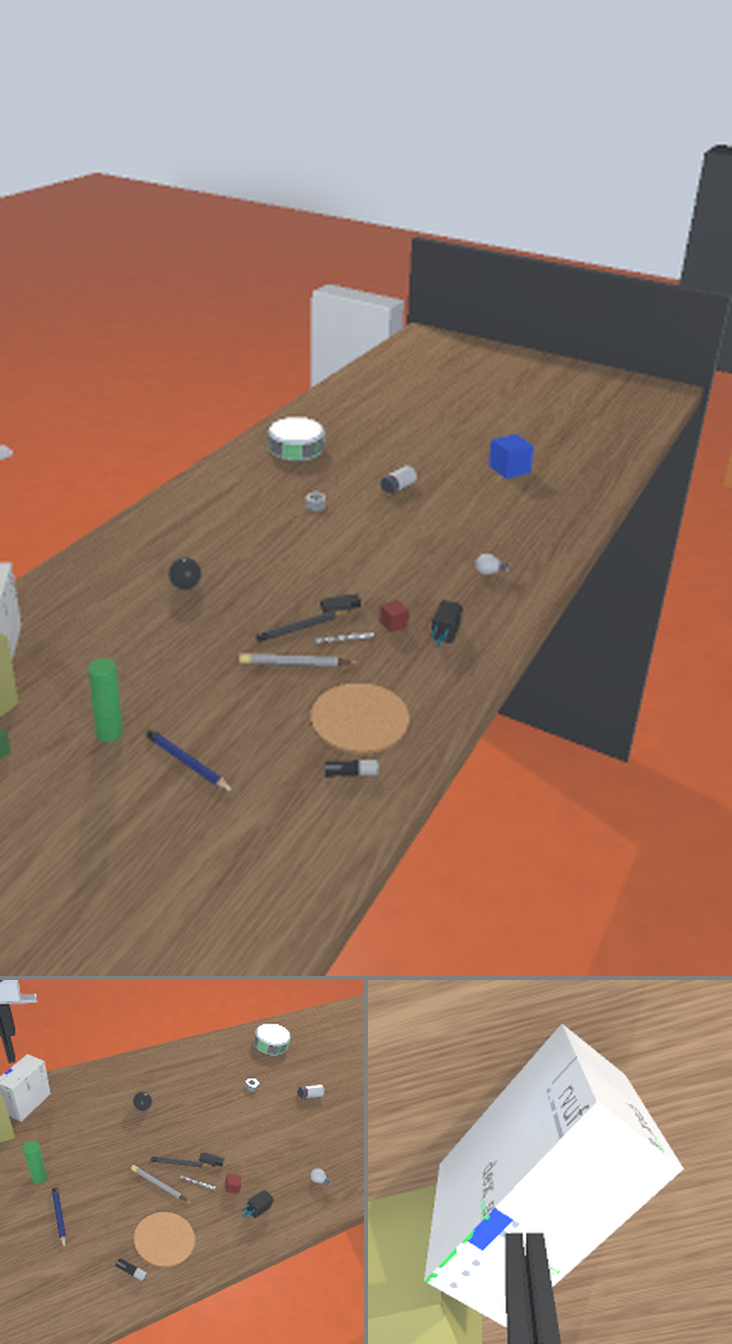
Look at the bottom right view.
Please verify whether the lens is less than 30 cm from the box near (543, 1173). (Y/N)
Y

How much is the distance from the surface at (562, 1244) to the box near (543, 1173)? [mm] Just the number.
31

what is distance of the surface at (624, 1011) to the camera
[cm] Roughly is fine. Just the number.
24

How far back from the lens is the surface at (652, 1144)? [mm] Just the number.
183

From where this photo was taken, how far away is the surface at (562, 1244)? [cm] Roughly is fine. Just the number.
20

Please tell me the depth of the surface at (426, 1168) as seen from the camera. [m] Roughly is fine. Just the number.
0.27

